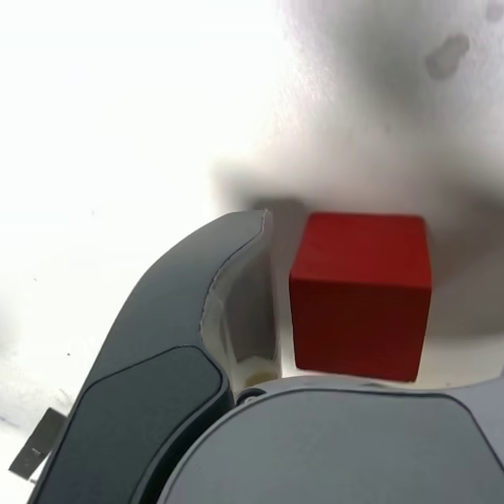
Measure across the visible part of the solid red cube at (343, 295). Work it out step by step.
Actual size ≈ 3.9 cm
Edges: (290, 294), (430, 299)
Size in the image = √((430 − 290)² + (299 − 294)²) = 140 px
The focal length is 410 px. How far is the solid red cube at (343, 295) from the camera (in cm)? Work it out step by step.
Distance = focal length × actual size / size in the image = 410 × 3.9 / 140 = 11.4 cm
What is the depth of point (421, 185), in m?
0.135
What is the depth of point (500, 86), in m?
0.114
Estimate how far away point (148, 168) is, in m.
0.156
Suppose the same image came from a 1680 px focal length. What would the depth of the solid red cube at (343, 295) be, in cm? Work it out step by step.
Distance = focal length × actual size / size in the image = 1680 × 3.9 / 140 = 46.8 cm
